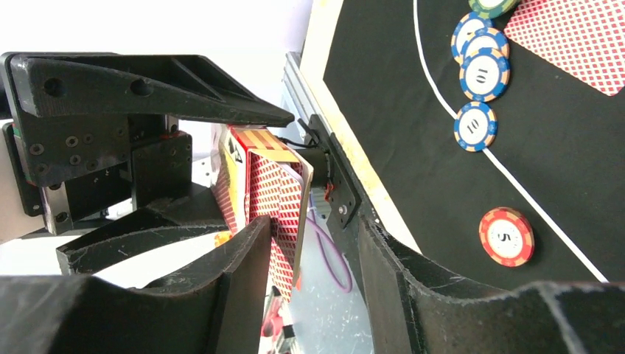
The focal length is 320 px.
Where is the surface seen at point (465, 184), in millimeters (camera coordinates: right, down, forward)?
(125, 3, 272)

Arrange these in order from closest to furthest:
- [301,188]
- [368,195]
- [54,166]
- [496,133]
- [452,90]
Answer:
[301,188]
[54,166]
[496,133]
[452,90]
[368,195]

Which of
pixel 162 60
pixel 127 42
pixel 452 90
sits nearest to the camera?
pixel 162 60

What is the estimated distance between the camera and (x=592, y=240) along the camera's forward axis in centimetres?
18.8

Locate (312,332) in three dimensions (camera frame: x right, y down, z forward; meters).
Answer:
(-0.013, 0.308, 0.651)

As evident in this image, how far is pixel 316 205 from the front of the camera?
22.40 inches

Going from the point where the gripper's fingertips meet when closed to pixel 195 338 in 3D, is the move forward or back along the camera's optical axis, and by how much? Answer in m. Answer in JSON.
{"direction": "back", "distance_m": 0.092}

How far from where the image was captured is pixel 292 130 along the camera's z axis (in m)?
0.639

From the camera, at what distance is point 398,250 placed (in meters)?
0.098

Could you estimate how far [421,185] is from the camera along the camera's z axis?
0.323 m

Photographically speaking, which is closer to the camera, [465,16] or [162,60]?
[162,60]

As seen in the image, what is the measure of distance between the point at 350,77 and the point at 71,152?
1.158ft

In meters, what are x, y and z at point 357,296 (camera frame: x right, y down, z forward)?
(0.056, 0.164, 0.455)

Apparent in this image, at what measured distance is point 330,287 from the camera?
546 mm

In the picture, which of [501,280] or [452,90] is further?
[452,90]

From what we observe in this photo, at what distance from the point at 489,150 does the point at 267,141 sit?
0.597 ft

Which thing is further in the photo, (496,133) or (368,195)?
(368,195)

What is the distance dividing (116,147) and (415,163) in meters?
0.262

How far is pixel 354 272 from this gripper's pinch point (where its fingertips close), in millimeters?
331

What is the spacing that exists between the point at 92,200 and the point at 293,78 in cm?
51.5

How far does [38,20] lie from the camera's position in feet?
1.619

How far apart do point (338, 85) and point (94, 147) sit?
1.192 feet

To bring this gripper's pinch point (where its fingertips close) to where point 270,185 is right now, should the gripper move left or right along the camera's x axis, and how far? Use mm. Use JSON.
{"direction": "left", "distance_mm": 19}

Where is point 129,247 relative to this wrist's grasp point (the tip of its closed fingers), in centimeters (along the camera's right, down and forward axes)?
(-10.9, 1.2, 3.7)

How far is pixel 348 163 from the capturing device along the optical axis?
0.465 m

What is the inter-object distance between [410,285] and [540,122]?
19.8 cm

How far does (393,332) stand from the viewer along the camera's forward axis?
7.8cm
